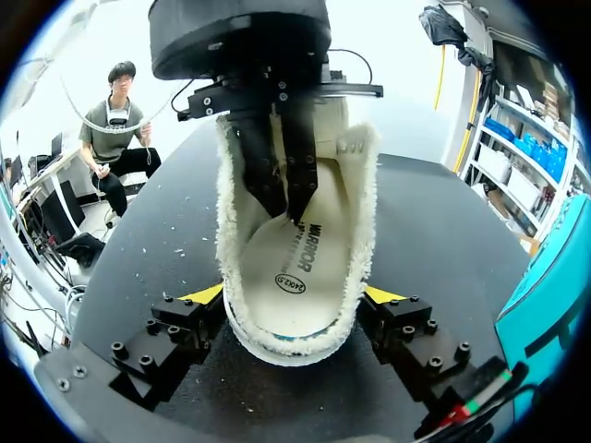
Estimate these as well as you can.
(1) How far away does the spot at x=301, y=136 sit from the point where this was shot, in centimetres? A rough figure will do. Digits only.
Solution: 11
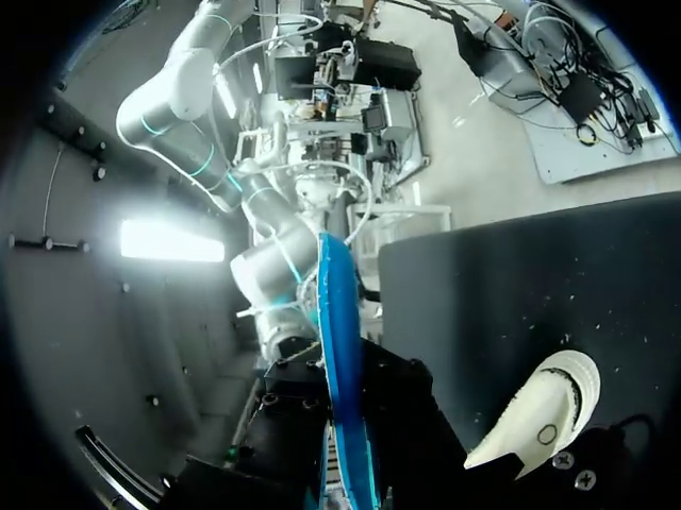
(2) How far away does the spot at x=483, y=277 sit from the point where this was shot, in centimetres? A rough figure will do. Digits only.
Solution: 24
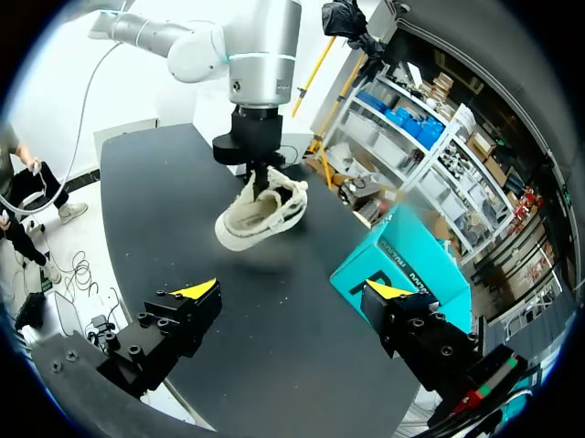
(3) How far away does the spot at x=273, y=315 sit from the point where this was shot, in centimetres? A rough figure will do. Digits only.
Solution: 32
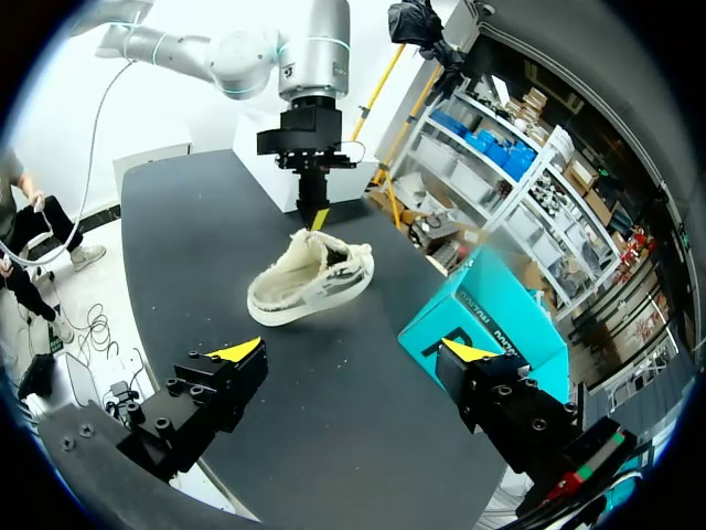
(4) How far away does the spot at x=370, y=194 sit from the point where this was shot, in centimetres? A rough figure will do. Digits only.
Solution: 243
